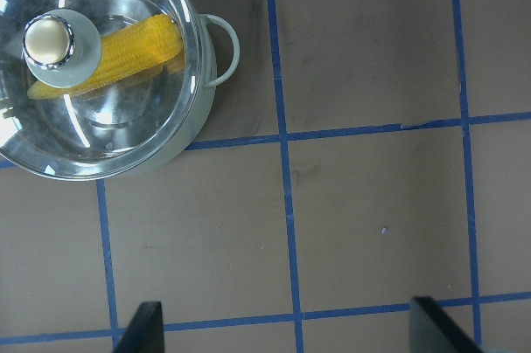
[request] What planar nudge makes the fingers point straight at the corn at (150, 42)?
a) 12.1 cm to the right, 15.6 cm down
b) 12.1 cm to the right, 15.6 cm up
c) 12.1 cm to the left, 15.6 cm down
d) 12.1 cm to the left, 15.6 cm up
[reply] d
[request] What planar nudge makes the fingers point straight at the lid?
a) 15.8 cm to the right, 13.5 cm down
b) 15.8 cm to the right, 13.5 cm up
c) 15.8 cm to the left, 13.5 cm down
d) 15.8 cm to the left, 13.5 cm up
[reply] d
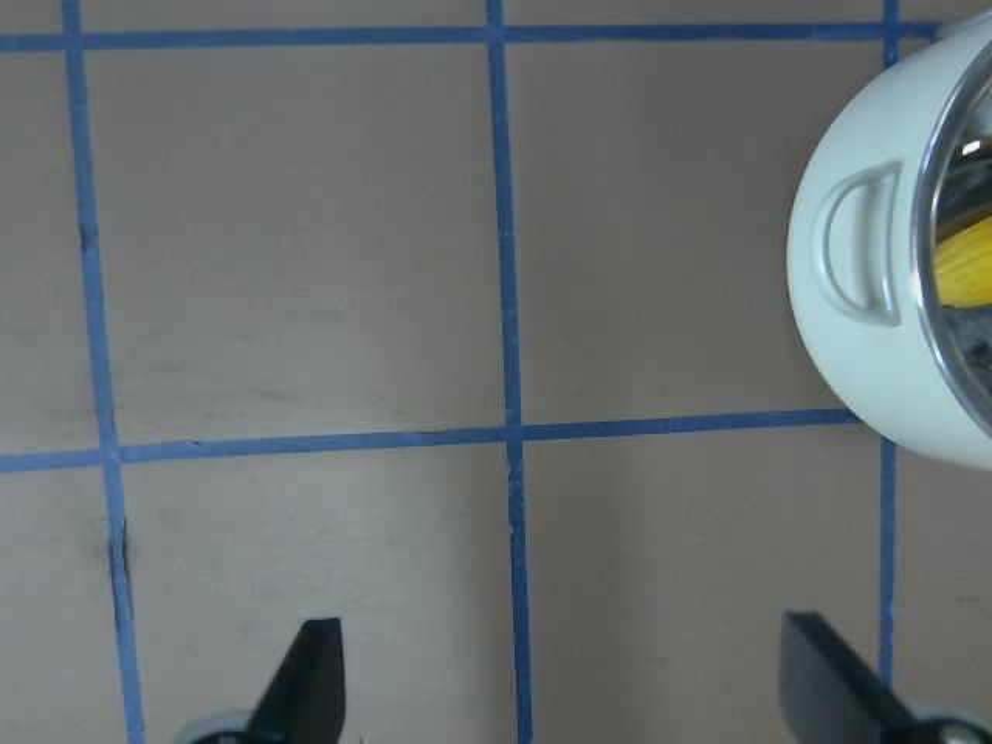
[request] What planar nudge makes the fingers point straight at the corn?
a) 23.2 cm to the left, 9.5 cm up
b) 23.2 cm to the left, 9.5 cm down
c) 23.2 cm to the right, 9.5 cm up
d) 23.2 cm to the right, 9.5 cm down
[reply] c
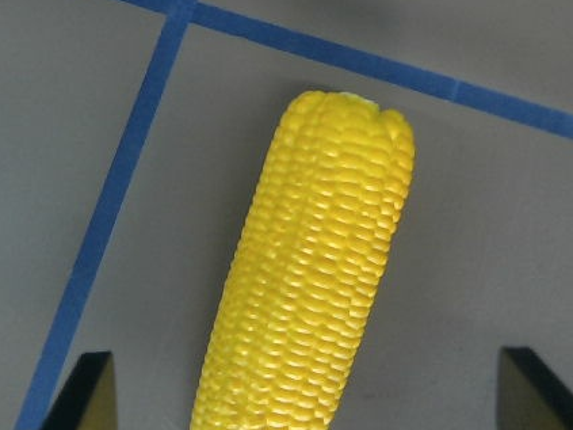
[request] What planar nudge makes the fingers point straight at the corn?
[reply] 0.6 cm to the right, 1.4 cm up
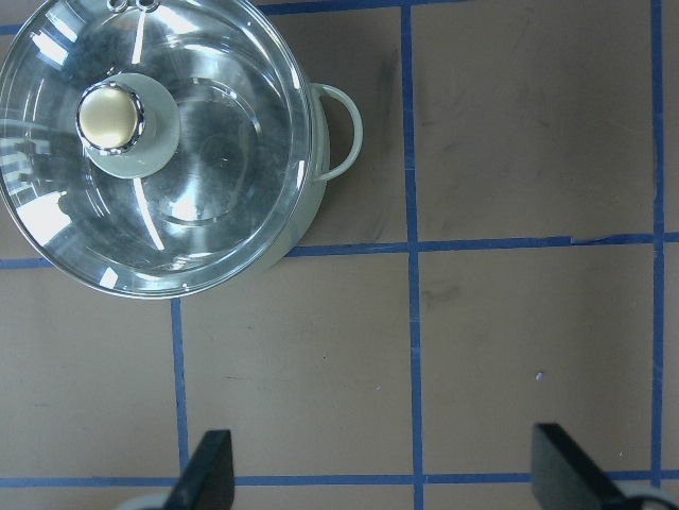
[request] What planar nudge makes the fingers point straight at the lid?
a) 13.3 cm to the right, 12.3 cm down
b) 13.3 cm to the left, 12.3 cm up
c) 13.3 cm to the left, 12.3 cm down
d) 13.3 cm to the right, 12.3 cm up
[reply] b
